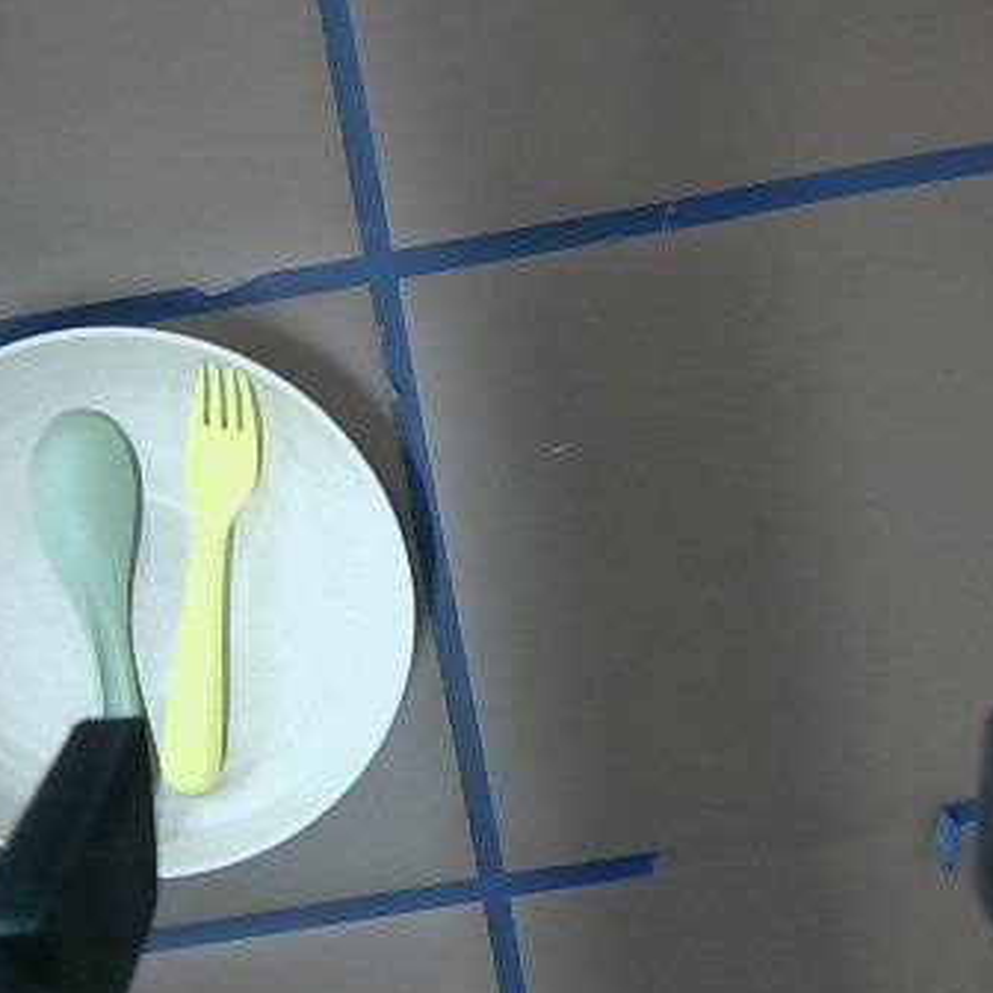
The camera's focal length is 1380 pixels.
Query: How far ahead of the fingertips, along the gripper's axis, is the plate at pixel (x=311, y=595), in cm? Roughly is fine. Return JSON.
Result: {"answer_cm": 32}
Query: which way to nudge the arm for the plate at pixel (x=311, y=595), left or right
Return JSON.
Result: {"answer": "left"}
